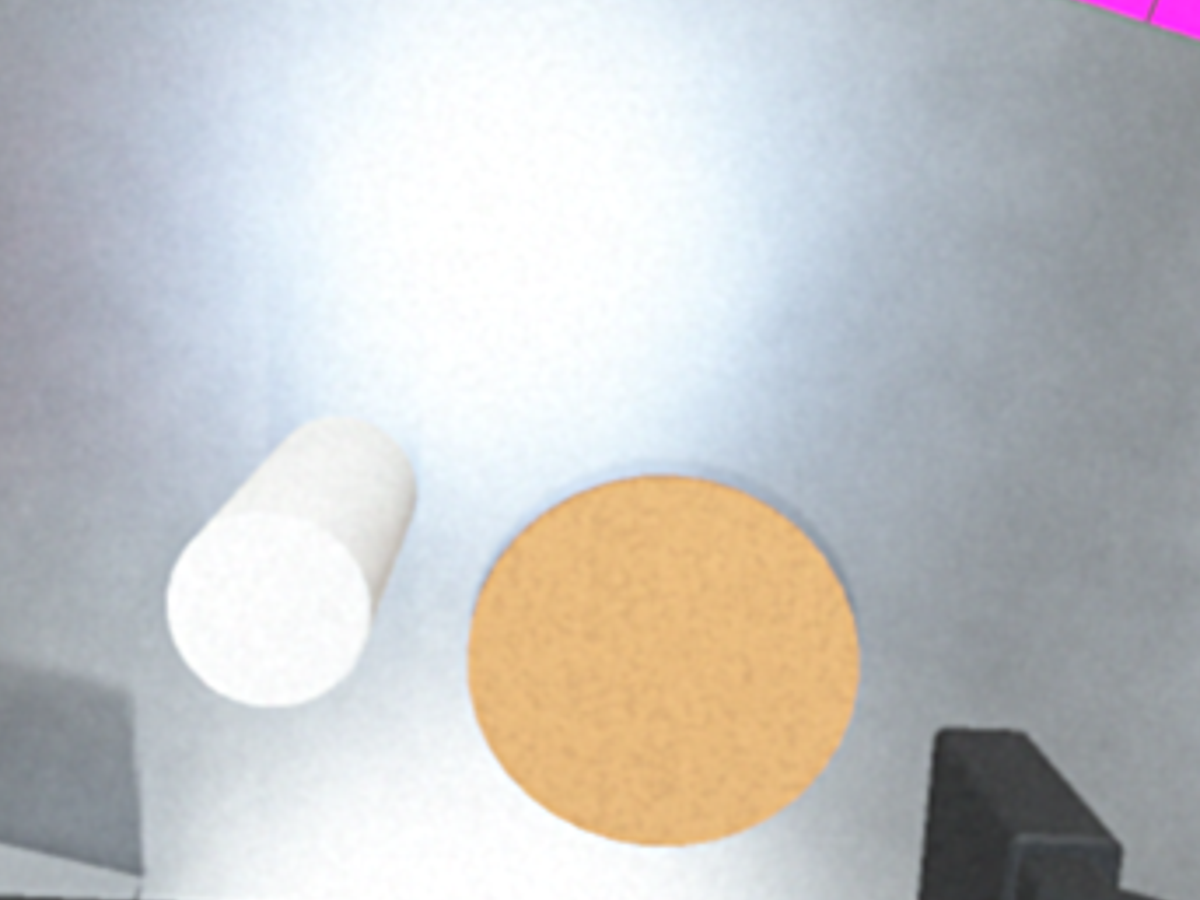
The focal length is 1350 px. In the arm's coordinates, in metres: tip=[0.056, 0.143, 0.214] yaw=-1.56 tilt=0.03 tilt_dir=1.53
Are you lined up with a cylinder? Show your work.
Cylinder: at (295, 565)
Where the gripper would land: (487, 424)
Gap right in the picture ≈ -0.029 m
Gap up in the picture ≈ -0.008 m
Picture right, in the arm's axes = (cos(yaw), sin(yaw)) = (cos(-1.56), sin(-1.56)) = (0.011, -1.000)
Picture up, in the arm's axes = (-sin(yaw), cos(yaw)) = (1.000, 0.011)
Move = gap right × picture right + gap up × picture up = -0.029 × (0.011, -1.000) + (-0.008) × (1.000, 0.011) = (-0.008, 0.029) m
New position = tip + move = (0.056, 0.143) + (-0.008, 0.029) = (0.048, 0.172) m
Length of the move = √((-0.008)² + 0.029²) = 0.030 m
Lined up (within 0.02 m)? 0.030 ≥ 0.02, so no
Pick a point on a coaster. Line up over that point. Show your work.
Coaster: at (662, 660)
Where the gripper would land: (487, 424)
Gap right in the picture ≈ 0.043 m
Gap up in the picture ≈ -0.053 m
Picture right, in the arm's axes = (cos(yaw), sin(yaw)) = (cos(-1.56), sin(-1.56)) = (0.011, -1.000)
Picture up, in the arm's axes = (-sin(yaw), cos(yaw)) = (1.000, 0.011)
Move = gap right × picture right + gap up × picture up = 0.043 × (0.011, -1.000) + (-0.053) × (1.000, 0.011) = (-0.053, -0.044) m
New position = tip + move = (0.056, 0.143) + (-0.053, -0.044) = (0.003, 0.099) m
Length of the move = √((-0.053)² + (-0.044)²) = 0.069 m
Lined up before the move (within 0.02 m)? 0.069 ≥ 0.02, so no
